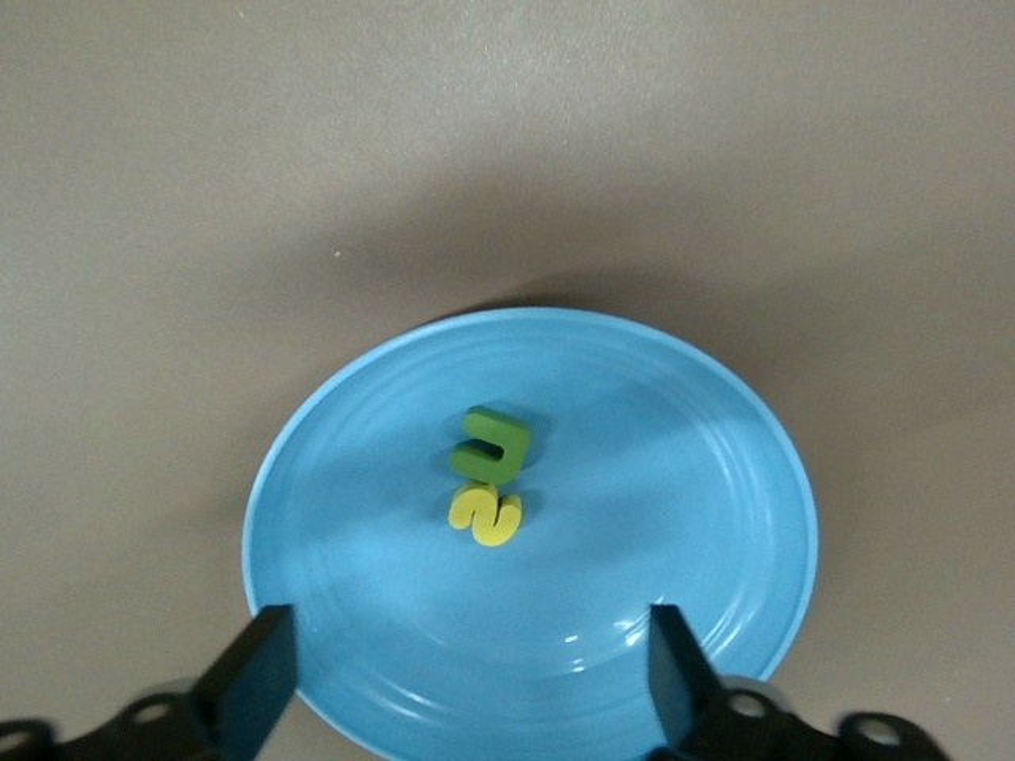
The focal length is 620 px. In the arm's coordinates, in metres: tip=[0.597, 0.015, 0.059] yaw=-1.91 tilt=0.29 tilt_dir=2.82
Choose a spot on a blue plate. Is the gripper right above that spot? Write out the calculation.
Blue plate: pixel (714, 474)
Going straight down, the gripper lands at: (481, 510)
Error right in the image ~ 0.083 m
Error up in the image ~ 0.008 m
Image right, in the arm's axes = (cos(yaw), sin(yaw)) = (cos(-1.91), sin(-1.91)) = (-0.333, -0.943)
Image up, in the arm's axes = (-sin(yaw), cos(yaw)) = (0.943, -0.333)
Move = error right * image right + error up * image up = 0.083 * (-0.333, -0.943) + 0.008 * (0.943, -0.333) = (-0.020, -0.081) m
New position = tip + move = (0.597, 0.015) + (-0.020, -0.081) = (0.577, -0.066) m
Distance to move = sqrt((-0.020)**2 + (-0.081)**2) = 0.083 m
Lined up (within 0.02 m)? 0.083 >= 0.02, so no
